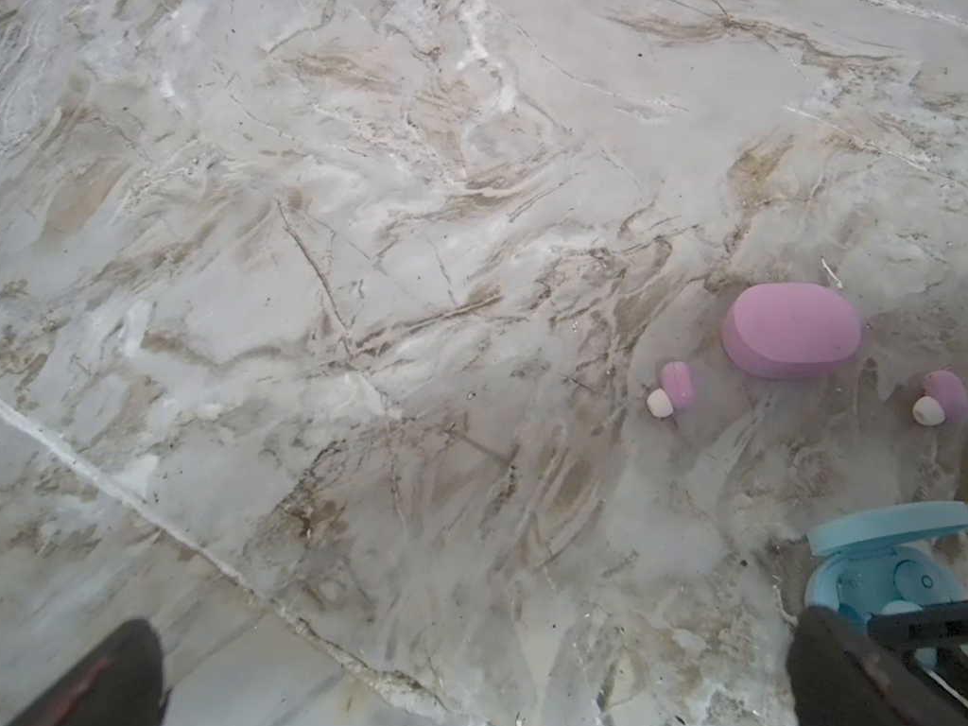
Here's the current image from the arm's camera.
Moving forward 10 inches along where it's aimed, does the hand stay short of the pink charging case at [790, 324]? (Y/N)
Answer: N
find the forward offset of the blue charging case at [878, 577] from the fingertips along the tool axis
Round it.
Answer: about 5 inches
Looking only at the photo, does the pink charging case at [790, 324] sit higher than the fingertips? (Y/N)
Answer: Y
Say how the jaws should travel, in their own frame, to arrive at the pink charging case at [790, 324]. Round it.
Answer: right: 6 inches; down: 2 inches; forward: 8 inches
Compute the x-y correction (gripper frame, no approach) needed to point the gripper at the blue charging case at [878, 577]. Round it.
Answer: right: 6 inches; down: 5 inches
